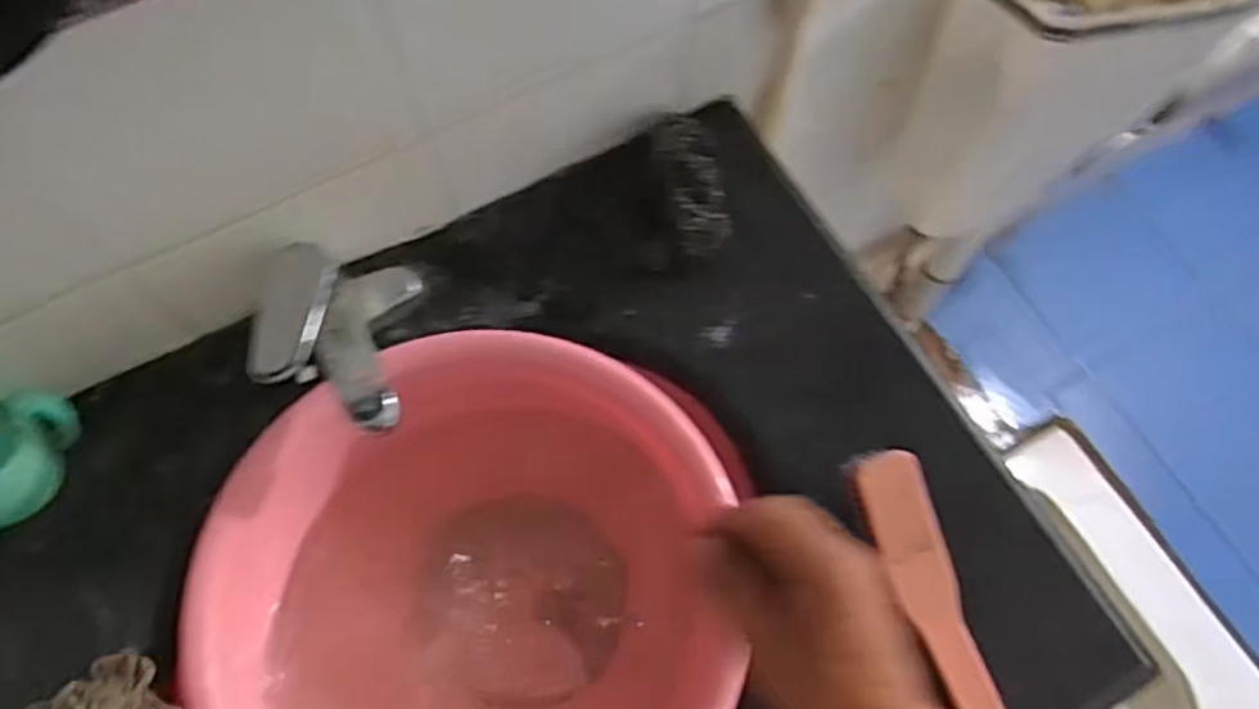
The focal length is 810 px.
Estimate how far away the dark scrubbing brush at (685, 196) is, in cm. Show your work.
Opposite edges: (673, 113), (707, 259)
Real size across the line of sight ≈ 11.4 cm
Size in pixels = √((707 - 673)² + (259 - 113)²) = 150 px
Distance = focal length × real size / size in pixels = 810 × 11.4 / 150 = 61.6 cm
